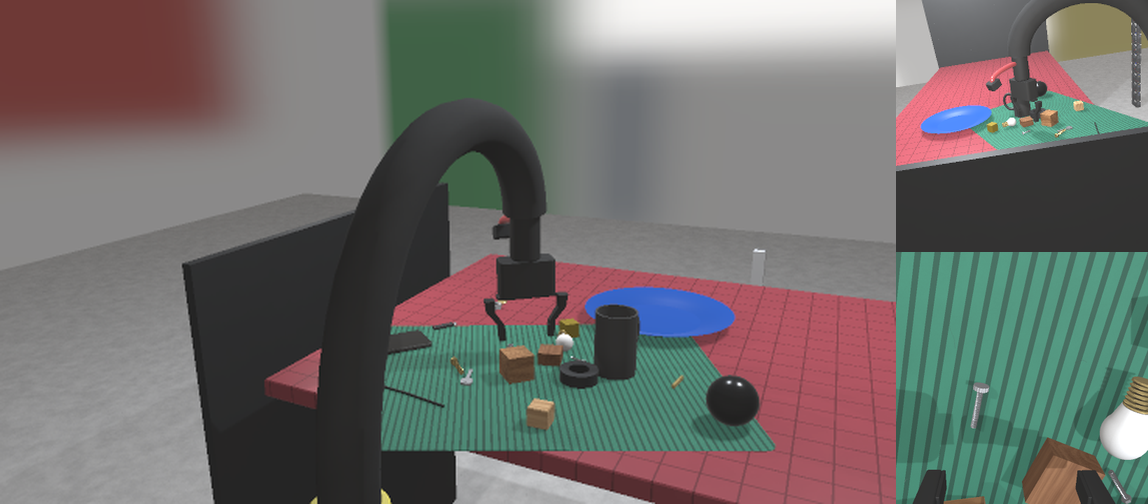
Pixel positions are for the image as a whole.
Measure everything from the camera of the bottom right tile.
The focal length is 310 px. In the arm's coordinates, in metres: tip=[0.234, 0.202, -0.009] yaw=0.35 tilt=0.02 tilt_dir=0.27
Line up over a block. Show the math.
Block: pixel (1057, 474)
Where the gripper would land: (1007, 443)
Gap right in the image ≈ 0.030 m
Gap up in the image ≈ -0.009 m
Image right, in the arm's axes = (cos(yaw), sin(yaw)) = (cos(0.35), sin(0.35)) = (0.939, 0.343)
Image up, in the arm's axes = (-sin(yaw), cos(yaw)) = (-0.343, 0.939)
Move = gap right × image right + gap up × image up = 0.030 × (0.939, 0.343) + (-0.009) × (-0.343, 0.939) = (0.031, 0.002) m
Target = tip + move = (0.234, 0.202) + (0.031, 0.002) = (0.265, 0.204) m
Length of the move = √(0.031² + 0.002²) = 0.031 m
Lined up already (within 0.02 m)? 0.031 ≥ 0.02, so no
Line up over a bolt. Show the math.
Bolt: pixel (978, 402)
Where the gripper would land: (1007, 443)
Gap right in the image ≈ -0.020 m
Gap up in the image ≈ 0.034 m
Image right, in the arm's axes = (cos(yaw), sin(yaw)) = (cos(0.35), sin(0.35)) = (0.939, 0.343)
Image up, in the arm's axes = (-sin(yaw), cos(yaw)) = (-0.343, 0.939)
Move = gap right × image right + gap up × image up = -0.020 × (0.939, 0.343) + 0.034 × (-0.343, 0.939) = (-0.030, 0.025) m
Target = tip + move = (0.234, 0.202) + (-0.030, 0.025) = (0.204, 0.227) m
Length of the move = √((-0.030)² + 0.025²) = 0.039 m
Lined up already (within 0.02 m)? 0.039 ≥ 0.02, so no
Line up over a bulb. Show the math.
Bulb: pixel (1131, 421)
Where the gripper would land: (1007, 443)
Gap right in the image ≈ 0.068 m
Gap up in the image ≈ 0.029 m
Image right, in the arm's axes = (cos(yaw), sin(yaw)) = (cos(0.35), sin(0.35)) = (0.939, 0.343)
Image up, in the arm's axes = (-sin(yaw), cos(yaw)) = (-0.343, 0.939)
Move = gap right × image right + gap up × image up = 0.068 × (0.939, 0.343) + 0.029 × (-0.343, 0.939) = (0.054, 0.051) m
Target = tip + move = (0.234, 0.202) + (0.054, 0.051) = (0.288, 0.253) m
Length of the move = √(0.054² + 0.051²) = 0.074 m
Lined up already (within 0.02 m)? 0.074 ≥ 0.02, so no
